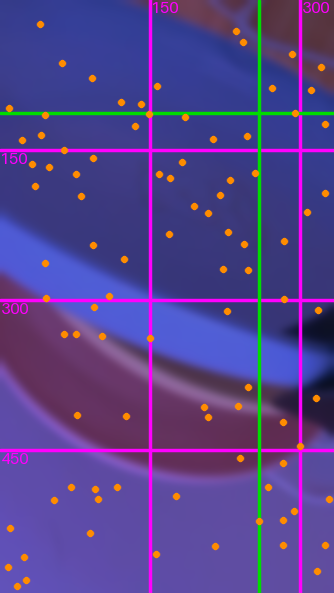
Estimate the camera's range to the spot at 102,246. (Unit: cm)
about 14.7 cm
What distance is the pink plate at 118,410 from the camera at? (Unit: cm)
about 26.3 cm
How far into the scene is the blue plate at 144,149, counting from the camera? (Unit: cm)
about 19.1 cm
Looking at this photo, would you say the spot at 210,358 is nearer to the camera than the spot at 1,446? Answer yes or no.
yes
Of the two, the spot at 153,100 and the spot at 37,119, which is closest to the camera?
the spot at 37,119
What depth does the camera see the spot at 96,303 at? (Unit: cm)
about 10.6 cm
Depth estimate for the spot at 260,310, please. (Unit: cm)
about 14.8 cm
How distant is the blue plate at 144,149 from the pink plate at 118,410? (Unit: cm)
about 12.3 cm
